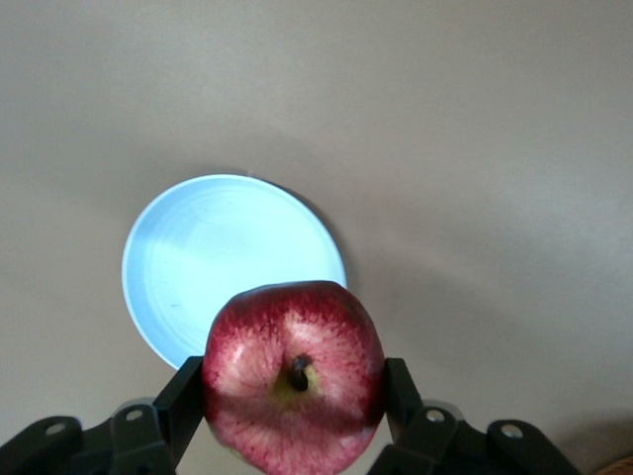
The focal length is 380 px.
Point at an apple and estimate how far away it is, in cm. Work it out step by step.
Location: (293, 361)
Endpoints: (202, 378), (383, 378)
Apparent span = 383 − 202 = 181 px
Actual span ≈ 6.5 cm
Distance = focal length × actual span ÷ apparent span = 380 × 6.5 ÷ 181 = 13.6 cm
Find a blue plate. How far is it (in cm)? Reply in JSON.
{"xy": [221, 237], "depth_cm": 34.4}
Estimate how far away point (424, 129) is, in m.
0.31
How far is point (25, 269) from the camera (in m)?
0.38
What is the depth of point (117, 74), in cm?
32.2
